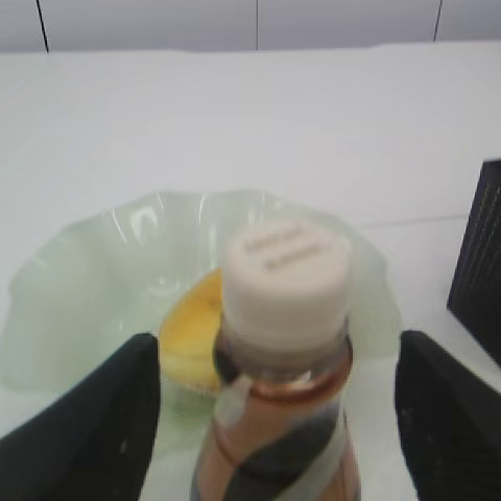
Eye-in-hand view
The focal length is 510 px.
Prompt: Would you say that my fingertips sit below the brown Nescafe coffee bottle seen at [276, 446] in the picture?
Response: No.

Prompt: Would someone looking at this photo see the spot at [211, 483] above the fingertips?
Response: No.

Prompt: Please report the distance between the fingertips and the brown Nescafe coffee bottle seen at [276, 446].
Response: Distance is 1.7 centimeters.

